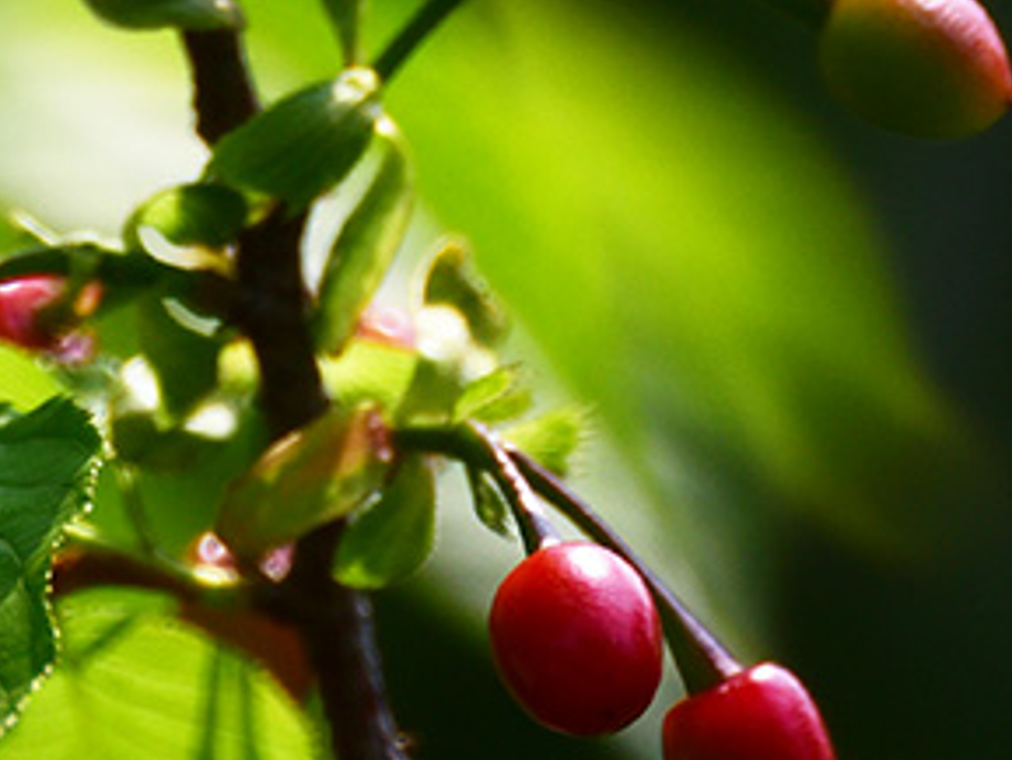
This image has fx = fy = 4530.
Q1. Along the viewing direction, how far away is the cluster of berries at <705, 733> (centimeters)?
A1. roughly 21.6 centimeters

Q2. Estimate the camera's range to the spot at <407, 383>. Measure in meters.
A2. roughly 0.233 meters

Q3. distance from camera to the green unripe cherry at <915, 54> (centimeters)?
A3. roughly 22.7 centimeters

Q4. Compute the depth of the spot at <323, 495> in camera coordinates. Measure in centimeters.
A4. roughly 21.9 centimeters

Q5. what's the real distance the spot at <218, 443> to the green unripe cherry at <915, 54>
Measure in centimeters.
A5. roughly 4.0 centimeters

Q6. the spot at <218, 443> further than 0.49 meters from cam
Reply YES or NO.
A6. NO

